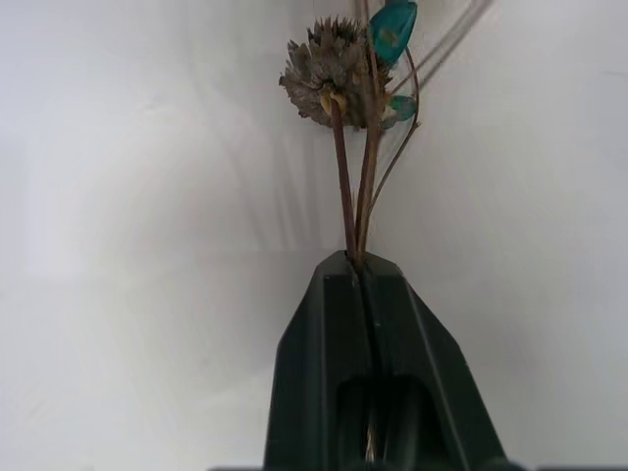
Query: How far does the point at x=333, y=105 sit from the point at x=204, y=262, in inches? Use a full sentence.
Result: The distance separating the point at x=204, y=262 and the point at x=333, y=105 is roughly 2.3 inches.
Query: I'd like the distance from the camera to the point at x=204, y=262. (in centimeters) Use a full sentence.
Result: Along the camera's viewing axis, the point at x=204, y=262 is 11.7 centimeters out.
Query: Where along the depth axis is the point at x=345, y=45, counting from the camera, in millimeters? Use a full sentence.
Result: The estimated depth of the point at x=345, y=45 from the camera is 100 millimeters.
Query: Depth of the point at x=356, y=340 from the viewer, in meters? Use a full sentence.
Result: The point at x=356, y=340 sits 0.065 meters from the camera.
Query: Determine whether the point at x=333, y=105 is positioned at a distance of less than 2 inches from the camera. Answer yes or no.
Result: No
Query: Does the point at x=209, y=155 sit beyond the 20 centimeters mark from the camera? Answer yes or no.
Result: No
